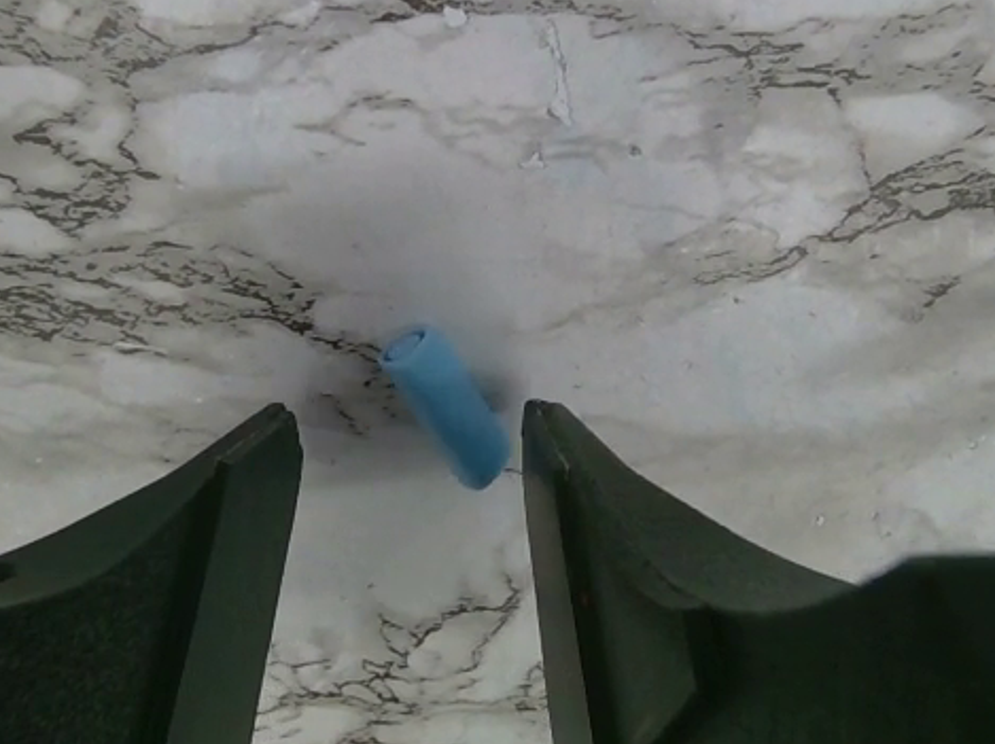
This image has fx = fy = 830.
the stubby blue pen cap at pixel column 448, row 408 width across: 13 millimetres
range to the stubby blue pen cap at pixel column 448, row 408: 151 millimetres
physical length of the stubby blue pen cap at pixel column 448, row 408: 32 millimetres
